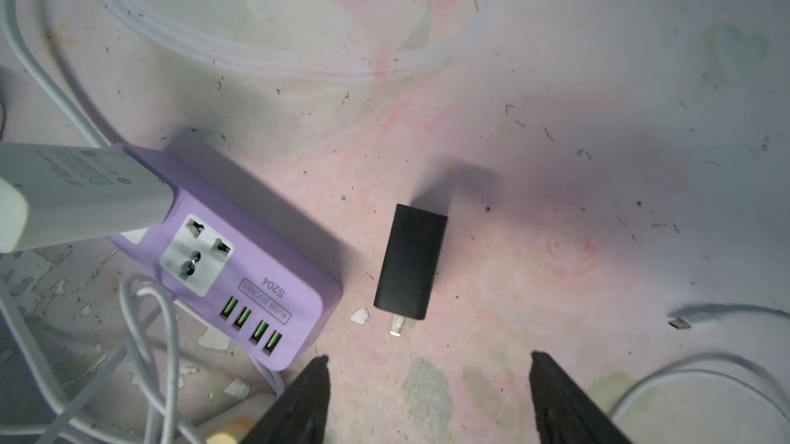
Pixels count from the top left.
Quick check: fingertips to the black charger plug, along the approach axis, how far?
2.3 in
How far is the white charger in front of your fingers, counting only the gripper's forward direction?
2.0 in
Which way is the white charger from the gripper, left or right?
Left
